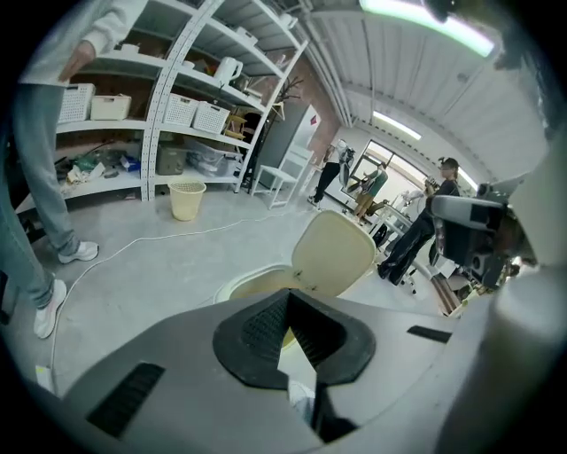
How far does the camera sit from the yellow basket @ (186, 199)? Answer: 0.77 metres
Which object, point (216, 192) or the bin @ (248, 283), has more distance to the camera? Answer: Point (216, 192)
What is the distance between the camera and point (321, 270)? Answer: 0.37 metres
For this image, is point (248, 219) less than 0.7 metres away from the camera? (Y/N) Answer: N
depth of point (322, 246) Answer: 0.36 metres
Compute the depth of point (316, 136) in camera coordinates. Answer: 3.39 metres
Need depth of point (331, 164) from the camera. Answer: 2.62 metres
